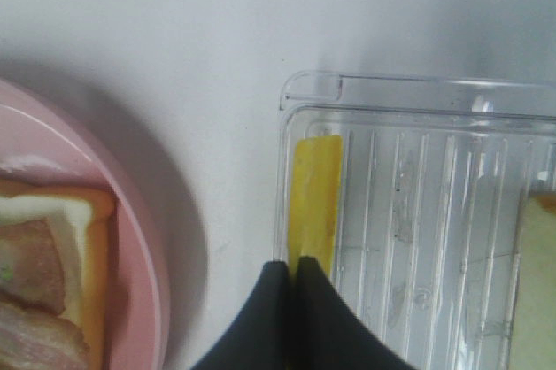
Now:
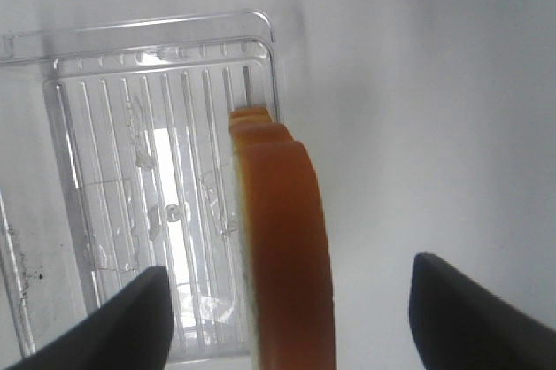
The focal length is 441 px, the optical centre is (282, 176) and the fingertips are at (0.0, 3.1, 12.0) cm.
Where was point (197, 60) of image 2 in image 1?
[497, 128]
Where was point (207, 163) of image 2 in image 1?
[478, 250]
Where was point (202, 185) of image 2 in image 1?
[464, 274]
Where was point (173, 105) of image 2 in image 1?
[452, 175]
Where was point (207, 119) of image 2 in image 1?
[492, 198]
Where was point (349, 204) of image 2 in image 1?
out of view
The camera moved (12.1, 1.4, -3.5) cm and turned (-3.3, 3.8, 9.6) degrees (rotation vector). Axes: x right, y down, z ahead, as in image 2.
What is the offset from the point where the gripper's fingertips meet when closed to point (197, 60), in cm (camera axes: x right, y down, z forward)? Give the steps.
Same point in image 1: (497, 128)
Lens distortion: small
Without the rotation = (497, 128) rotated by (3.3, -3.8, -9.6) degrees = (451, 72)
Parallax in x = 451 − 197 = 254 px
Pixels from centre = 451 − 282 = 169 px
Depth = (focal length × move right − pixels from centre × move ahead) / parallax = (441 × 12.1 − 169 × (-3.5)) / 254 = (5336.1 − (-591.5)) / 254 = 5927.6 / 254 = 23.3 cm
Right of the camera = (x − centre x) × depth / focal length = (197 − 282) × 23.3 / 441 = -4.5 cm
Down from the camera = (y − centre y) × depth / focal length = (60 − 176) × 23.3 / 441 = -6.1 cm
From the fingertips = (right, down, depth) − fingertips = (-4.5, -6.1, 23.3) − (0.0, 3.1, 12.0) = (-4.5, -9.2, 11.3) cm
Would closing now pinch that exact spot? no
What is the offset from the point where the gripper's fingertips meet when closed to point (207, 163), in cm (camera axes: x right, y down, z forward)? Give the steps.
Same point in image 1: (478, 250)
Lens distortion: small
Without the rotation = (478, 250) rotated by (3.3, -3.8, -9.6) degrees = (450, 192)
Parallax in x = 450 − 207 = 243 px
Pixels from centre = 450 − 282 = 168 px
Depth = (focal length × move right − pixels from centre × move ahead) / parallax = (441 × 12.1 − 168 × (-3.5)) / 243 = (5336.1 − (-588)) / 243 = 5924.1 / 243 = 24.4 cm
Right of the camera = (x − centre x) × depth / focal length = (207 − 282) × 24.4 / 441 = -4.1 cm
Down from the camera = (y − centre y) × depth / focal length = (163 − 176) × 24.4 / 441 = -0.7 cm
From the fingertips = (right, down, depth) − fingertips = (-4.1, -0.7, 24.4) − (0.0, 3.1, 12.0) = (-4.1, -3.8, 12.4) cm
Would closing now pinch that exact spot? no
